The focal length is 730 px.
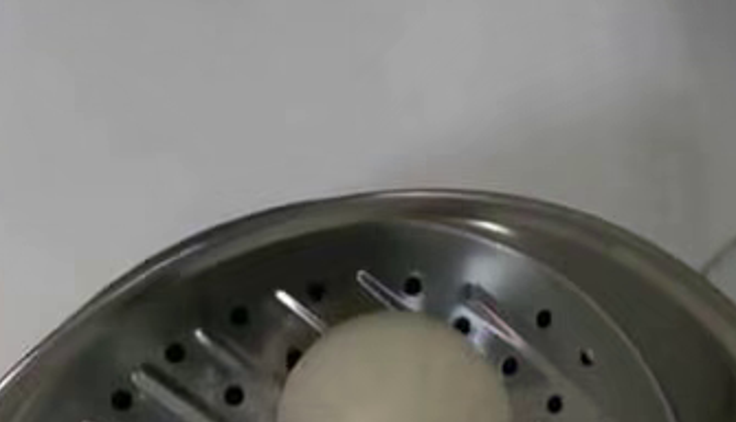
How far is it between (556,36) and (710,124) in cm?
12.5

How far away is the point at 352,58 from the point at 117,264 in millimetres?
174

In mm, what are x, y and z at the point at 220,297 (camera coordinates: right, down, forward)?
(-49, 29, 241)

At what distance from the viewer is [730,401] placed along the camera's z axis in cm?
24.5

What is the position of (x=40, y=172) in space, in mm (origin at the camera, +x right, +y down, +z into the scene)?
(-167, -19, 373)

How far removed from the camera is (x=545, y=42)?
0.462 meters

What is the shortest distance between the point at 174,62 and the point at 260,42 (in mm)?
48

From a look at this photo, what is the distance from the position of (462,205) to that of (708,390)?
0.131 meters

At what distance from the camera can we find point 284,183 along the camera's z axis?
409mm

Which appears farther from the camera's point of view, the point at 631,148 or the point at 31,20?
the point at 631,148

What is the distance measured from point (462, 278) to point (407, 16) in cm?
22.1

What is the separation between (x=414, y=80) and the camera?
0.436 metres

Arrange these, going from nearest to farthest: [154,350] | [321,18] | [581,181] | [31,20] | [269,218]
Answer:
[269,218]
[154,350]
[31,20]
[321,18]
[581,181]

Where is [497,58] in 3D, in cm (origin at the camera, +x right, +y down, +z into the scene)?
(7.8, -9.1, 45.2)

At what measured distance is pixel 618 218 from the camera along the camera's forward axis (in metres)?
0.468

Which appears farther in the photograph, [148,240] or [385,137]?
[385,137]

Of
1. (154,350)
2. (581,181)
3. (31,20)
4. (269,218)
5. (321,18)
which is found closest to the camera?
(269,218)

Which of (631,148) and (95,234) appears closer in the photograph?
(95,234)

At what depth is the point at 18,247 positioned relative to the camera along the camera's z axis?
36.8 cm

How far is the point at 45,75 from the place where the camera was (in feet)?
1.240

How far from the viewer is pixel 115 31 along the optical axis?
0.390 m

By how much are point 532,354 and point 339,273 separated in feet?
0.266

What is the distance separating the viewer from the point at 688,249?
1.578 ft
